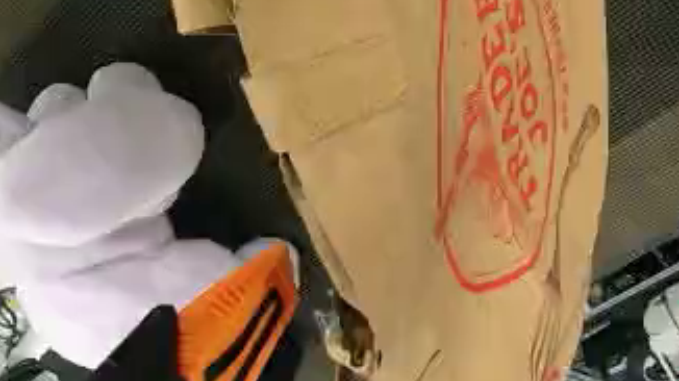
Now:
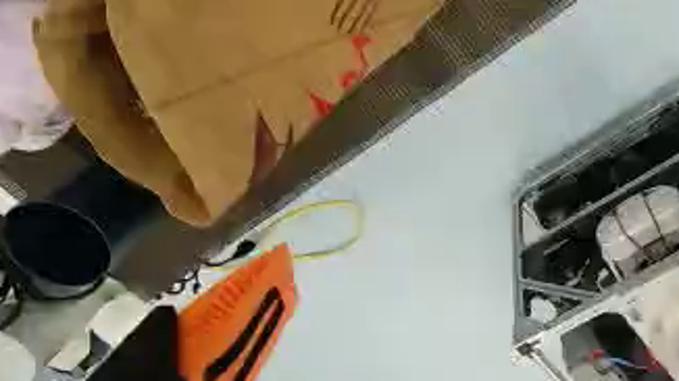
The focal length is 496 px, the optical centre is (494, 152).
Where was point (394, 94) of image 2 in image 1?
hidden
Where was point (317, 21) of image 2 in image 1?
out of view
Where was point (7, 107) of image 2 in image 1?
hidden
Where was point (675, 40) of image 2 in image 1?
out of view
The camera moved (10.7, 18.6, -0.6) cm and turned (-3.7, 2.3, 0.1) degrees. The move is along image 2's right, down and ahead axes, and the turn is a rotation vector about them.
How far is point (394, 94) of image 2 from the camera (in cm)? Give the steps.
Match in image 1: hidden, so can't triangulate
Depth by eye ≈ 54.8 cm
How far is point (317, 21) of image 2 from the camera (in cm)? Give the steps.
Match in image 1: out of view, so can't triangulate
Depth by eye ≈ 29.0 cm
